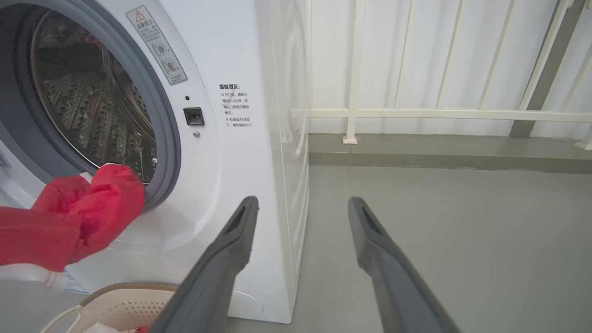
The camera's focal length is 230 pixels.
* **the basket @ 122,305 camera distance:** 47.4 centimetres
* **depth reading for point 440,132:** 124.3 centimetres
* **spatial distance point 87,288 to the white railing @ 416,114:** 137.4 centimetres
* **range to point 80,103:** 55.6 centimetres
